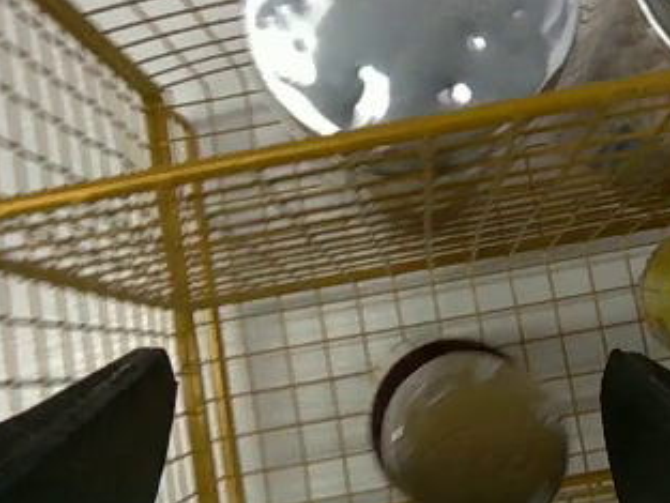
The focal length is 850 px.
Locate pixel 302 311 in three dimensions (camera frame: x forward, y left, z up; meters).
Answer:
(0.317, 0.012, -0.022)

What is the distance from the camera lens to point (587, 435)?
11.79 inches

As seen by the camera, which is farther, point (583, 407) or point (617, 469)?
point (583, 407)

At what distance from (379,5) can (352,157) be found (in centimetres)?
2.8

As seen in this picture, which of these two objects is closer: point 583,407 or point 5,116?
point 583,407

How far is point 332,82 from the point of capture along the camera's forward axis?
5.44 inches

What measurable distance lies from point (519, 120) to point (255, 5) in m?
0.051

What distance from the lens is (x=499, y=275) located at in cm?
31.0

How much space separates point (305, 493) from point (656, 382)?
212 mm

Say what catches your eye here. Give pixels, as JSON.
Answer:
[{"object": "basket", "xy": [26, 221]}]

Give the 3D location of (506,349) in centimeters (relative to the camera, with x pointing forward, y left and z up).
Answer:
(30.8, -6.3, -3.6)

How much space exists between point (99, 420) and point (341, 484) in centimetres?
20.5

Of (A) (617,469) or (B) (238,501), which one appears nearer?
(A) (617,469)

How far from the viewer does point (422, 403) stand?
0.424 ft

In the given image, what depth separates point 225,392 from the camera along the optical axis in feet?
1.044

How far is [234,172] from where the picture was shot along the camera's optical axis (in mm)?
126

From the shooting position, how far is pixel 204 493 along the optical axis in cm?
30.6

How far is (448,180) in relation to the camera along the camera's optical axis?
15.8cm
